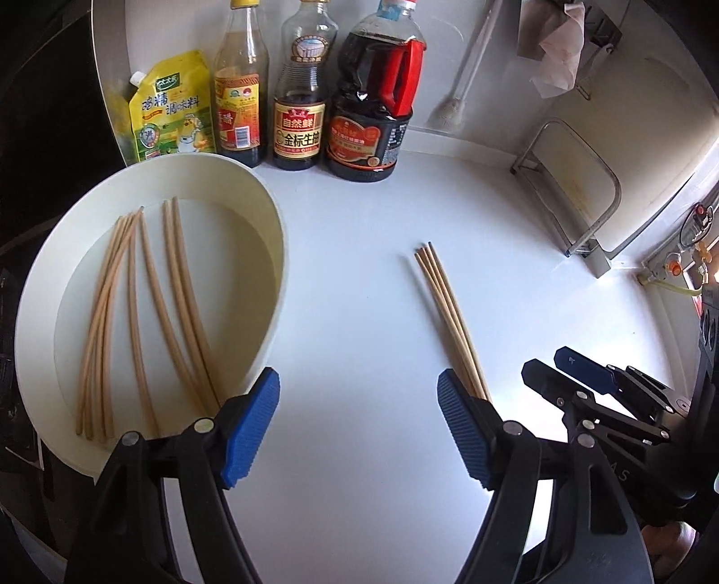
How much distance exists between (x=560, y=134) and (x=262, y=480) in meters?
0.63

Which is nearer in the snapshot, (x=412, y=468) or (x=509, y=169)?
(x=412, y=468)

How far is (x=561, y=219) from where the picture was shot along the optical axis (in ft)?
1.25

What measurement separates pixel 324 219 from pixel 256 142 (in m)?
0.14

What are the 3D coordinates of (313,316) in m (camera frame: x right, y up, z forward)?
(-0.040, -0.014, 0.244)

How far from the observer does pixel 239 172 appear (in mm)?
211

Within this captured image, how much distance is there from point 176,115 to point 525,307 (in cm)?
52.3

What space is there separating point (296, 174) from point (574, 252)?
1.515ft

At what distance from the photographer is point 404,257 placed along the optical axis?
294mm

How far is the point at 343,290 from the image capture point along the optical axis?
0.858 feet

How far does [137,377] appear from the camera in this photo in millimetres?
161

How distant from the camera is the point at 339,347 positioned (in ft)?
0.77

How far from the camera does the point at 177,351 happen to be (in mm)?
179

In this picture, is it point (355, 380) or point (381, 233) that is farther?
point (381, 233)

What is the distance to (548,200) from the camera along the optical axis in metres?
0.40

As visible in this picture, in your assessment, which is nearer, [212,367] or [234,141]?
[212,367]

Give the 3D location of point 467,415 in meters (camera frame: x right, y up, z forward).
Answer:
(0.038, -0.040, 0.085)

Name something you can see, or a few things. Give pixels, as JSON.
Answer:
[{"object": "white basin", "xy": [278, 251]}]
